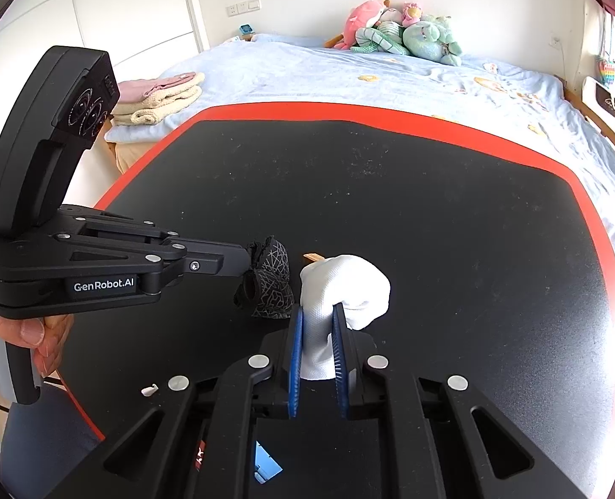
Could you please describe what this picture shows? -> A gripper holds a bunched white cloth item, possibly a sock, over a black surface with a red border, while a second hand-held gripper reaches in from the left beside a black patterned item, with a bed in the background.
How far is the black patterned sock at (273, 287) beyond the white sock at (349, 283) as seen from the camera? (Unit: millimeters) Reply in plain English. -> With the white sock at (349, 283) set to zero depth, the black patterned sock at (273, 287) sits at 38 mm.
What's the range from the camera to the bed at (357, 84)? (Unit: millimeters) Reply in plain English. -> The bed at (357, 84) lies at roughly 607 mm from the camera.
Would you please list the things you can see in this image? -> I can see two black grippers, a white cloth item, a black patterned cloth item, a black surface with a red edge, part of a person's hand, a bed with light blue bedding, plush toys and folded fabrics.
